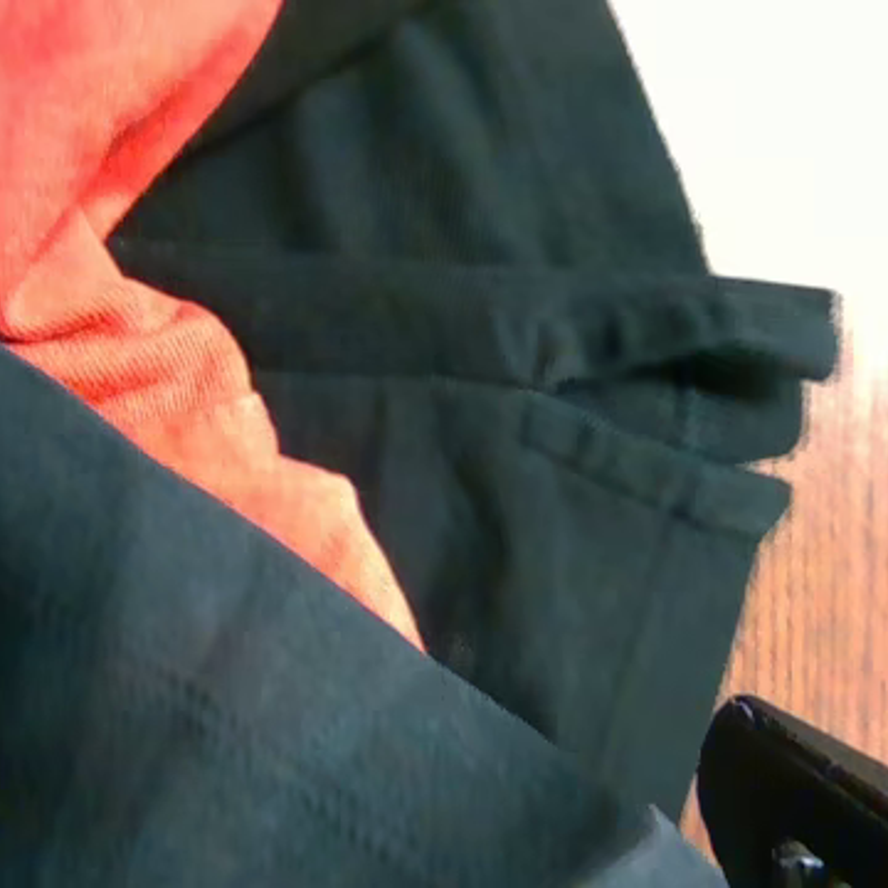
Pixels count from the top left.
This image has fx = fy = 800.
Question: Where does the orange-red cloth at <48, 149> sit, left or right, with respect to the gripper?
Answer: Left, that's it.

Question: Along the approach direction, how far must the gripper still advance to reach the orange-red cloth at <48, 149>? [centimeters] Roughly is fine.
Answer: Close to 3 centimeters.

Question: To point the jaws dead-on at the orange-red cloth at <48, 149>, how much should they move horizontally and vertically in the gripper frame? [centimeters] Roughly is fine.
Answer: It's 3 centimeters to the left and 6 centimeters up in the gripper's frame.

